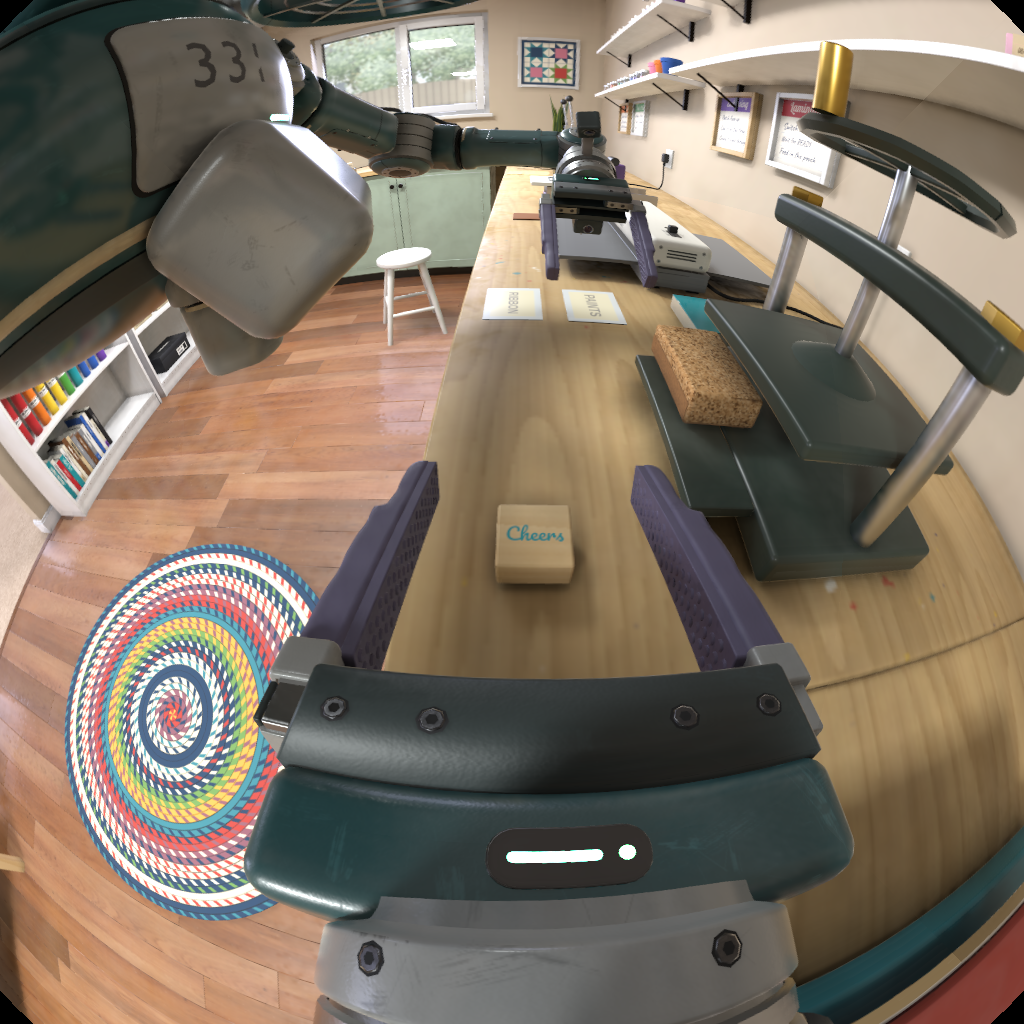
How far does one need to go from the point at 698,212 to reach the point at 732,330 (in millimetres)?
1213

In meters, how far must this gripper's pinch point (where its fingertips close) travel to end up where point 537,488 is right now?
0.127

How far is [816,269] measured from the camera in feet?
1.941

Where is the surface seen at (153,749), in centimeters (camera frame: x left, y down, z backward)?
(110.9, 73.5, -82.2)

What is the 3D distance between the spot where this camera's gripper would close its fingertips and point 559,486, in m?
0.131

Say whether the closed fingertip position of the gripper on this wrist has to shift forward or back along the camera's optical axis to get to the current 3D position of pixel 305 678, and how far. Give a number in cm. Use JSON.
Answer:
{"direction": "back", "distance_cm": 10.0}

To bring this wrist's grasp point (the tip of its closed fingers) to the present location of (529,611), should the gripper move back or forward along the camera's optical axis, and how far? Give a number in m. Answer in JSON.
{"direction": "forward", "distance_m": 0.070}

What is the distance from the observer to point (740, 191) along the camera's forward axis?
2.593 ft

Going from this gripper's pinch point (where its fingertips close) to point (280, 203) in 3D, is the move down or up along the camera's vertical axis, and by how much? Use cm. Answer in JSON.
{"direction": "up", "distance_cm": 9.1}

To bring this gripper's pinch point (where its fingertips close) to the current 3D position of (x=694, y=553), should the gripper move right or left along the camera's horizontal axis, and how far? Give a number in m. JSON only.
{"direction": "right", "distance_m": 0.041}

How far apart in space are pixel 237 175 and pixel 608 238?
68.8cm

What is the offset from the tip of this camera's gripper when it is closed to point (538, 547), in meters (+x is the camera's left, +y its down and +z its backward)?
(-0.005, 0.032, -0.068)

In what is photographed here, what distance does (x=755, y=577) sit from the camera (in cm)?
24.4

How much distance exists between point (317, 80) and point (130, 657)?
1.675 meters

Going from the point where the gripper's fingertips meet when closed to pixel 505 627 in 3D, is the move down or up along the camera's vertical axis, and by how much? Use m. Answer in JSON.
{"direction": "down", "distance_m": 0.077}

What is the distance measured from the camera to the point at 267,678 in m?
1.018

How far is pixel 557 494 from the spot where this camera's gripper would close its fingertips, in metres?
0.126

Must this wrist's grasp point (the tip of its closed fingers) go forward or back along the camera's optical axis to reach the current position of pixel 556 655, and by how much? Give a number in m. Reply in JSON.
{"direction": "forward", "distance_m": 0.053}

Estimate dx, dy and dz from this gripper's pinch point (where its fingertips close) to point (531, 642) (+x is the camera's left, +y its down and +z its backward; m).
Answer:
(-0.001, 0.084, -0.058)

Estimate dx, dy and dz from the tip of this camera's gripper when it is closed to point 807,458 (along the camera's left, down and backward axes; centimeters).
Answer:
(-15.9, -1.8, -3.2)
